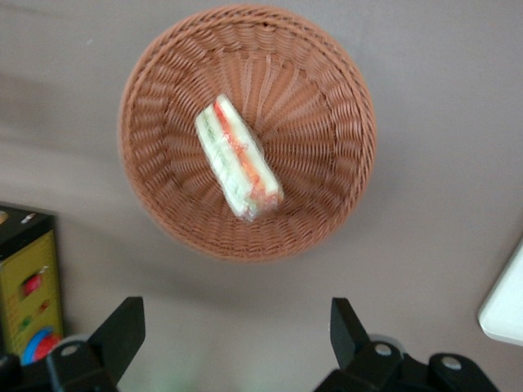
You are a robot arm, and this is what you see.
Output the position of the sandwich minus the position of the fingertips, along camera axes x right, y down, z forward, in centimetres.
(-1.3, -9.3, 15.7)

